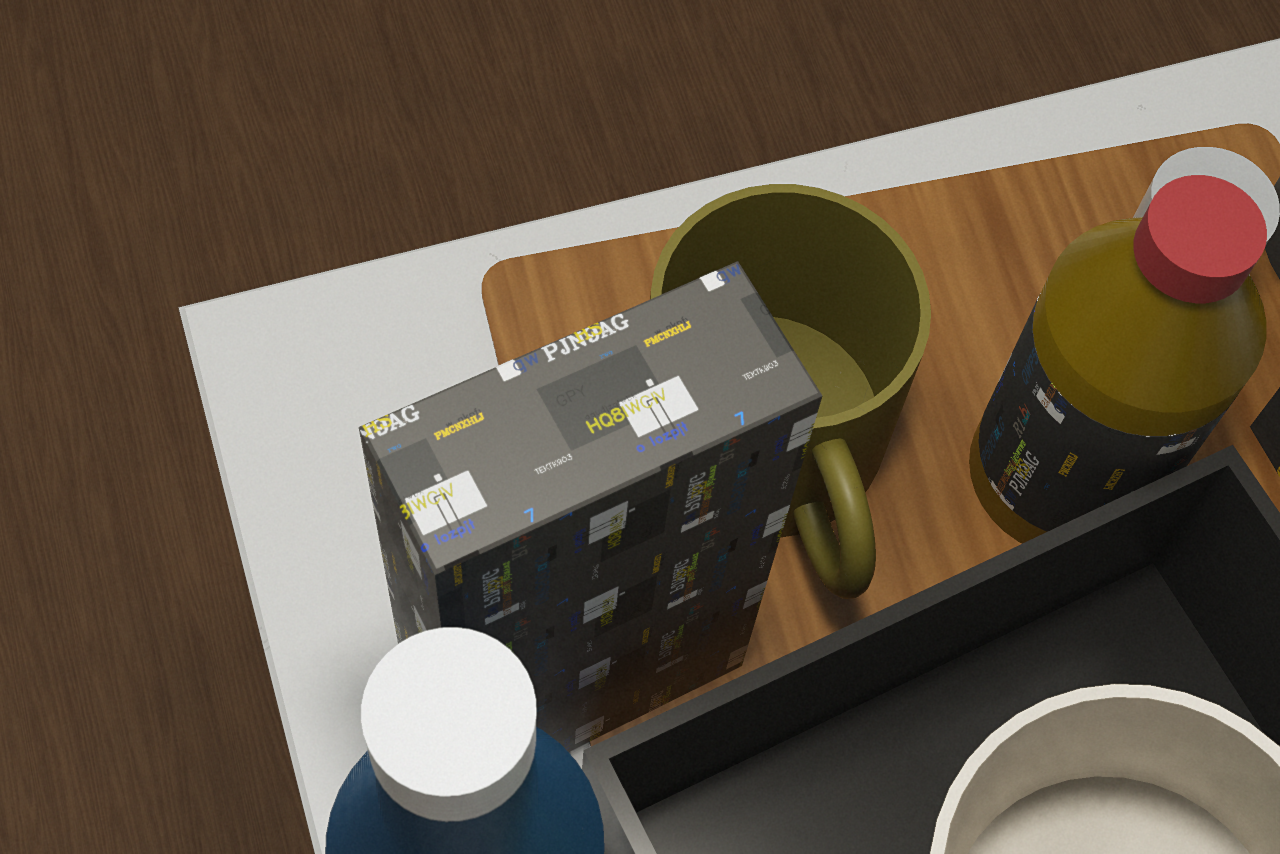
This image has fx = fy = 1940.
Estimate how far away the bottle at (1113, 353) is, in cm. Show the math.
Physical size ≈ 5.9 cm
Edges: (1037, 299), (1214, 425)
Size in the image = √((1214 − 1037)² + (425 − 299)²) = 217 px
Distance from the camera = focal length × physical size / size in the image = 1940 × 5.9 / 217 = 52.7 cm
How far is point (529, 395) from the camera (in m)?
0.415
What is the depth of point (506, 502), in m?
0.403
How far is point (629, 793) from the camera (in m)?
0.531
